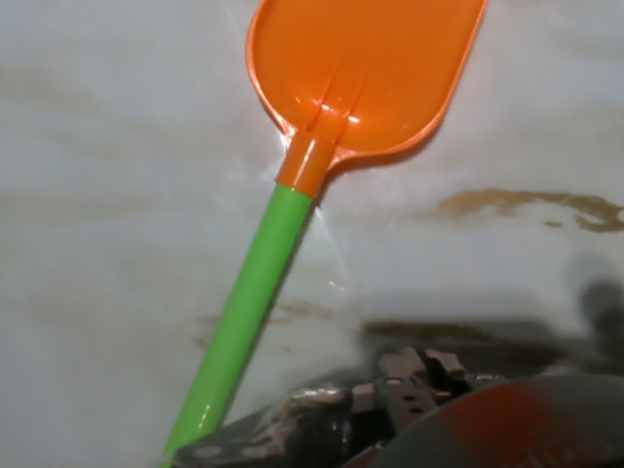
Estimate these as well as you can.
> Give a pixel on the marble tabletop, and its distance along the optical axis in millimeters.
column 47, row 195, 317 mm
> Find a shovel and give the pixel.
column 328, row 143
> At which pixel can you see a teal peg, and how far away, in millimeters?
I can't see the teal peg here.
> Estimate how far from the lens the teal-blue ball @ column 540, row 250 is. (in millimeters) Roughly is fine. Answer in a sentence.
I can't spot any teal-blue ball.
